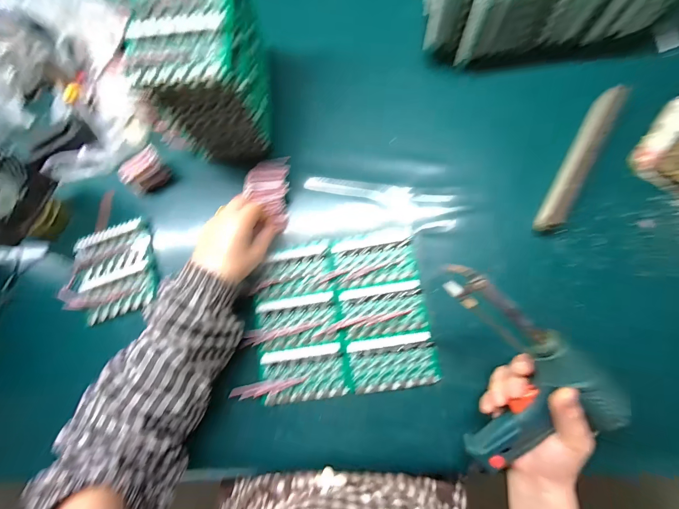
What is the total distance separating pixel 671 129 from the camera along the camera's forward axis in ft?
1.20

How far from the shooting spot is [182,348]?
0.29 metres

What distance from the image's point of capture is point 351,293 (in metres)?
0.38

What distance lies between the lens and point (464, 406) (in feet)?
1.11

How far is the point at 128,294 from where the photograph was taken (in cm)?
40.2

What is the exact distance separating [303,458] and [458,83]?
578mm

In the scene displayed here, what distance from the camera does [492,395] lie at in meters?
0.29

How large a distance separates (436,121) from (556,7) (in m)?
0.18

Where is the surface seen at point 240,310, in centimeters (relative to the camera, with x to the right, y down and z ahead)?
(-13.3, 7.5, 39.9)

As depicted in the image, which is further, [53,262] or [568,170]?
[53,262]

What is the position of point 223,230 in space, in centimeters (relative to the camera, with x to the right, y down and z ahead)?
(-12.8, -2.6, 32.8)

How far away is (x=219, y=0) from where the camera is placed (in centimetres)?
28.5

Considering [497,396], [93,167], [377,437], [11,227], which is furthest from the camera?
[93,167]

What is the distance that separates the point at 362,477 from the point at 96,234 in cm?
47.2

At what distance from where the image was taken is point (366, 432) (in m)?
0.34

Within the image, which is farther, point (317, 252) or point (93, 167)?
point (93, 167)

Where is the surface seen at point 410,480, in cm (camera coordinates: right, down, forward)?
(8.5, 27.1, 35.5)

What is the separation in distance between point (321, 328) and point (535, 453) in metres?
0.25

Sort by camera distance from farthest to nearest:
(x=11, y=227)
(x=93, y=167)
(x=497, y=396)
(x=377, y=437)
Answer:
(x=93, y=167), (x=11, y=227), (x=377, y=437), (x=497, y=396)

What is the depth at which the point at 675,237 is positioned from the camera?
0.36 m

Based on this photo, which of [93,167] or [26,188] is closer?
[26,188]

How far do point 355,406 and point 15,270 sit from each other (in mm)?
518

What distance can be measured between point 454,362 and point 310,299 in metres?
0.19
